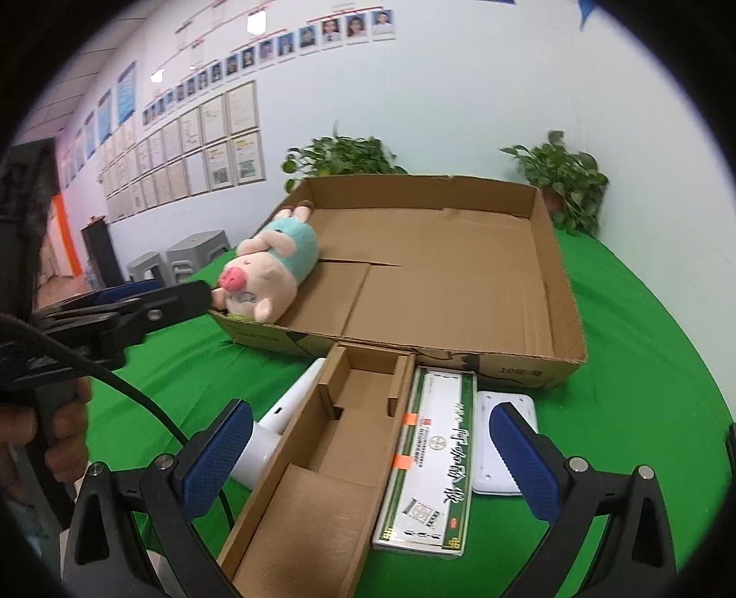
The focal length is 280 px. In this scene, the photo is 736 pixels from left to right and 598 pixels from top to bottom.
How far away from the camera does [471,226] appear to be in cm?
44.0

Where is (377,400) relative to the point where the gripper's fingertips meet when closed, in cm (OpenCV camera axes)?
(0.8, 4.0, 11.9)

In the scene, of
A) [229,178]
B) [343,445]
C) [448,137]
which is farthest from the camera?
[229,178]

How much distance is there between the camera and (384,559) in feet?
0.474

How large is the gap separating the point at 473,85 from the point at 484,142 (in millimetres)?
279

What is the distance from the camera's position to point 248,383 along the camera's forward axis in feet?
1.008

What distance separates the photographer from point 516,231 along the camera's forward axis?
0.422 metres

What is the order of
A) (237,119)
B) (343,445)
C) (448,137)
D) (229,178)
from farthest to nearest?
1. (229,178)
2. (237,119)
3. (448,137)
4. (343,445)

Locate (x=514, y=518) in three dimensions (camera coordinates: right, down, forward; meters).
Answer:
(0.117, 0.160, 0.158)

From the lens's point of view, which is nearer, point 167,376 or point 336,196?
point 167,376

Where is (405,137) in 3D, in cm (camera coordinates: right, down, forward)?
(17.2, -81.3, 108.4)

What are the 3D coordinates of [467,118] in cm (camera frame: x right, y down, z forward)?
(42.9, -85.6, 94.0)

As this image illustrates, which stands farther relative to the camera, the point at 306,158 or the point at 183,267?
the point at 183,267

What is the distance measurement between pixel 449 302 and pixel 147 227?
2.933 m

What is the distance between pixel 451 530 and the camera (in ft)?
0.437

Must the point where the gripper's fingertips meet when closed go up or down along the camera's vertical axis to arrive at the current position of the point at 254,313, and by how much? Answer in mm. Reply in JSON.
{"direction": "up", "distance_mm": 41}

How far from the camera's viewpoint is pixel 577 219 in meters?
0.746

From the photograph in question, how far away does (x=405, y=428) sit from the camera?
20.8cm

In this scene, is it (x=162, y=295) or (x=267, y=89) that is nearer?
(x=162, y=295)

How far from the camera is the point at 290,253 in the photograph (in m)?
0.357

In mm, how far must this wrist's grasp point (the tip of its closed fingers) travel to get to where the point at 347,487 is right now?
88

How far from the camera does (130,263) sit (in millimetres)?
1857

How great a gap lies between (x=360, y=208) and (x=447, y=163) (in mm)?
826

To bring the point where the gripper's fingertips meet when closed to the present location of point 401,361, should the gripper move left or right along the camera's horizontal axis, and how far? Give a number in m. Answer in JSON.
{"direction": "right", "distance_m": 0.029}

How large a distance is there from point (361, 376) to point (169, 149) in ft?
7.731

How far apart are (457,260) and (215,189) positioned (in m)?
1.816

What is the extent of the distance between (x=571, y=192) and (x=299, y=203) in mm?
870
